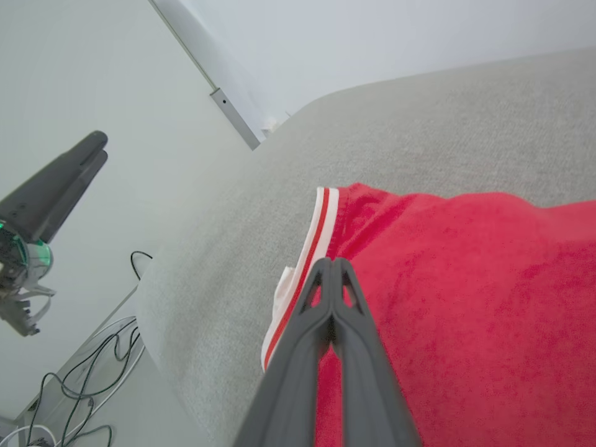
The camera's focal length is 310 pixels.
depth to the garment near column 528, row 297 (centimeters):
13.3
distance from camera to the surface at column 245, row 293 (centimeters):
27.1
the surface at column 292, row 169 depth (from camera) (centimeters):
36.1
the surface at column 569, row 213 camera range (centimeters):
14.6
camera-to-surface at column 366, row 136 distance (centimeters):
31.3
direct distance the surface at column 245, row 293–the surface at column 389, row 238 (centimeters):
14.6
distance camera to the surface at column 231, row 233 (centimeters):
35.2
